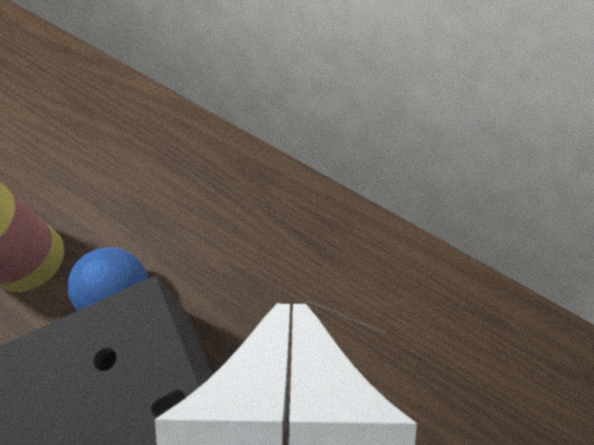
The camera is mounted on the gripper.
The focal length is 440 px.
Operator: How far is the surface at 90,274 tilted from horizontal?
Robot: 8°.
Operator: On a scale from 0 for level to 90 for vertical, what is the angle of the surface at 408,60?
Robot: 90°.
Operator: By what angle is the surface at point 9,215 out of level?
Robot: 90°.
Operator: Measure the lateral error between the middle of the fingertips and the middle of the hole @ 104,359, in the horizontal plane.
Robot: 7.7 cm.
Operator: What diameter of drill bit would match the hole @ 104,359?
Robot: 0.9 cm.
